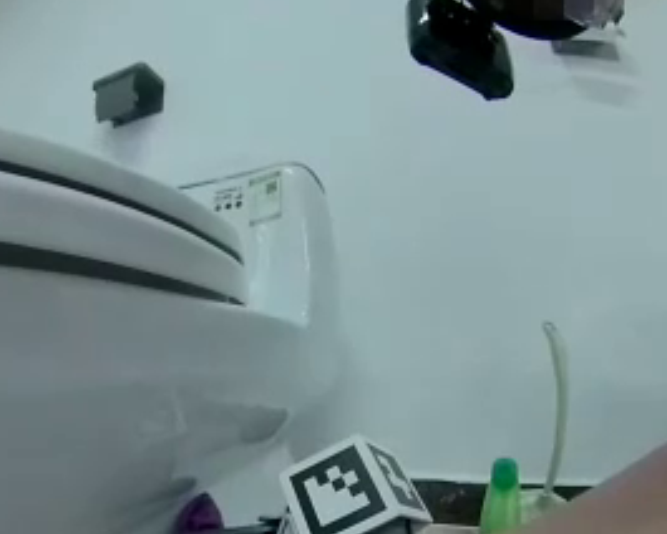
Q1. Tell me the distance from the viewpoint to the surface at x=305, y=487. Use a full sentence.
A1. The photo places the surface at x=305, y=487 at a depth of 21.9 cm.

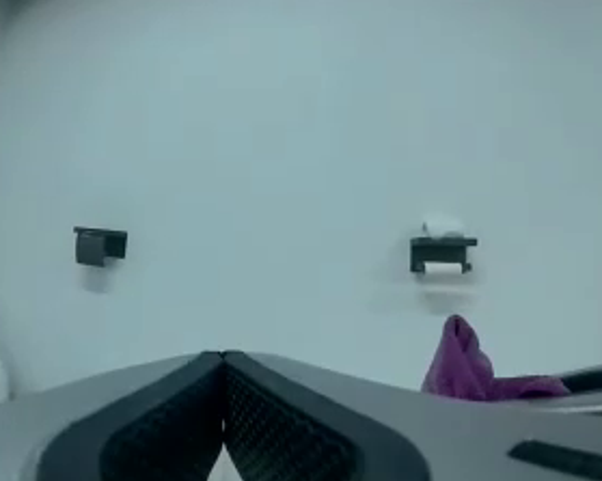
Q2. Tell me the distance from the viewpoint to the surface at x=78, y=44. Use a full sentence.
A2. The photo places the surface at x=78, y=44 at a depth of 115.9 cm.

